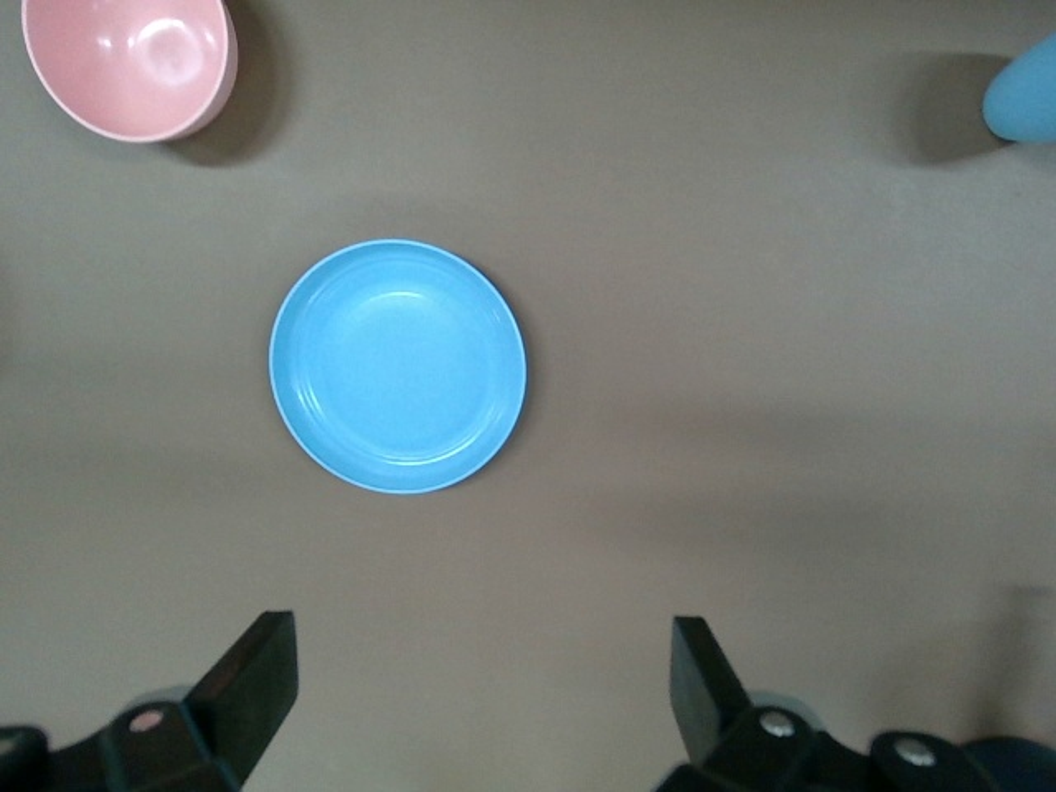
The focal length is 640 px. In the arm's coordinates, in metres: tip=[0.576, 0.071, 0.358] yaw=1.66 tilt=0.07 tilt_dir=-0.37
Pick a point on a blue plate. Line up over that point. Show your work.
Blue plate: pixel (398, 365)
Spot straight below the gripper: (527, 395)
Offset right in the image ≈ -0.103 m
Offset up in the image ≈ 0.026 m
Image right, in the arm's axes = (cos(yaw), sin(yaw)) = (cos(1.66), sin(1.66)) = (-0.089, 0.996)
Image up, in the arm's axes = (-sin(yaw), cos(yaw)) = (-0.996, -0.089)
Move = offset right × image right + offset up × image up = -0.103 × (-0.089, 0.996) + 0.026 × (-0.996, -0.089) = (-0.017, -0.105) m
Target = tip + move = (0.576, 0.071) + (-0.017, -0.105) = (0.559, -0.034) m
Length of the move = √((-0.017)² + (-0.105)²) = 0.106 m
Lined up to begin with (within 0.02 m)? 0.106 ≥ 0.02, so no
